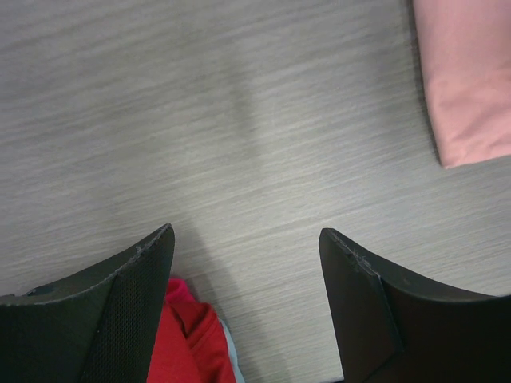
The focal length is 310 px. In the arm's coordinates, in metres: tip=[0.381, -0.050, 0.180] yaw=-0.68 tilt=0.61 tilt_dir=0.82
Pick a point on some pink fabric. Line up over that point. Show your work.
Pink fabric: pixel (464, 33)
Going straight down, the gripper lands at: (242, 166)
Gap right in the picture ≈ 0.201 m
Gap up in the picture ≈ 0.122 m
Picture right, in the arm's axes = (cos(yaw), sin(yaw)) = (cos(-0.68), sin(-0.68)) = (0.778, -0.629)
Picture up, in the arm's axes = (-sin(yaw), cos(yaw)) = (0.629, 0.778)
Move = gap right · picture right + gap up · picture up = 0.201 · (0.778, -0.629) + 0.122 · (0.629, 0.778) = (0.233, -0.032) m
Goal = tip + move = (0.381, -0.050) + (0.233, -0.032) = (0.614, -0.082) m
Length of the move = √(0.233² + (-0.032)²) = 0.235 m
Lined up to begin with (within 0.02 m)? 0.235 ≥ 0.02, so no
